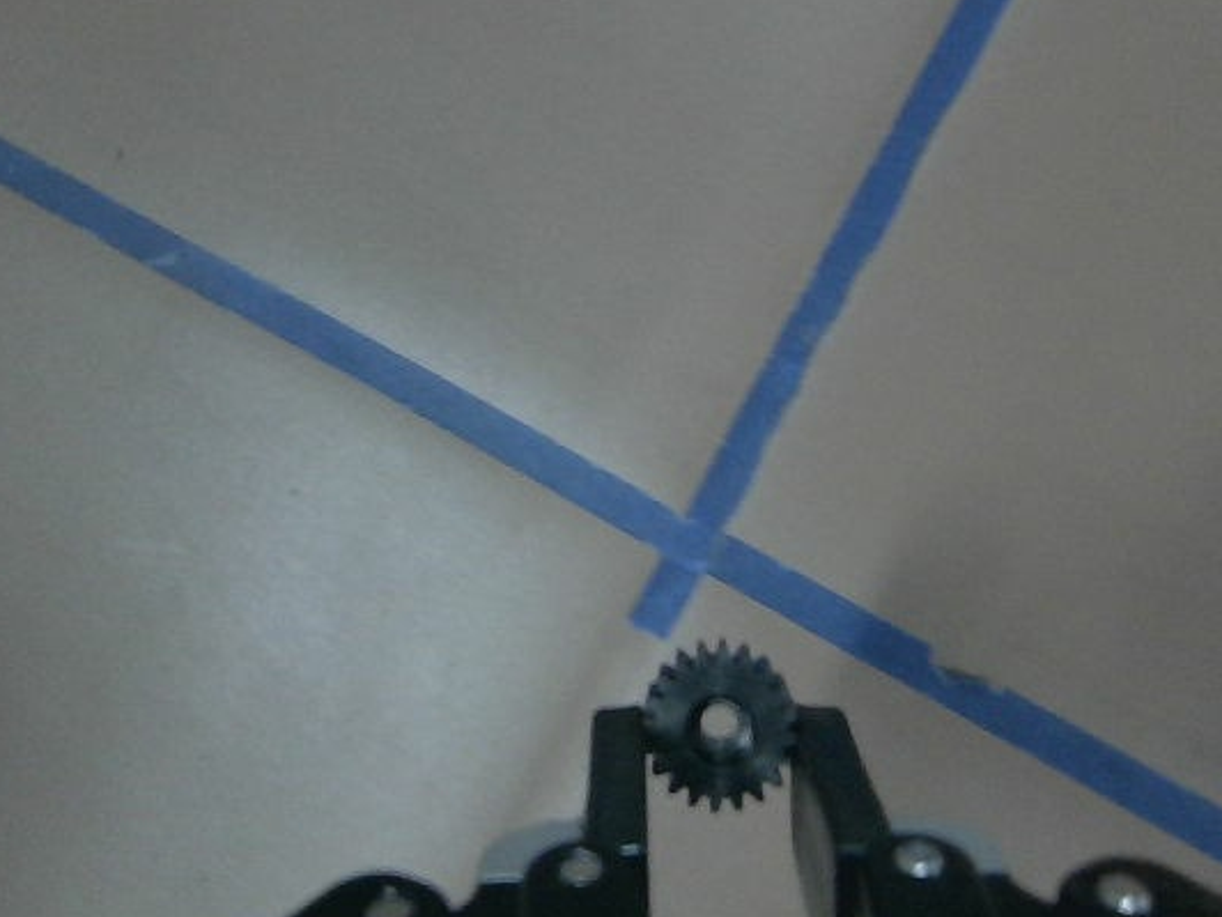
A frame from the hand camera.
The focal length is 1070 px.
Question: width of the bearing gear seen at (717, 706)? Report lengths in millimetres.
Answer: The physical width of the bearing gear seen at (717, 706) comes out to 20 mm.

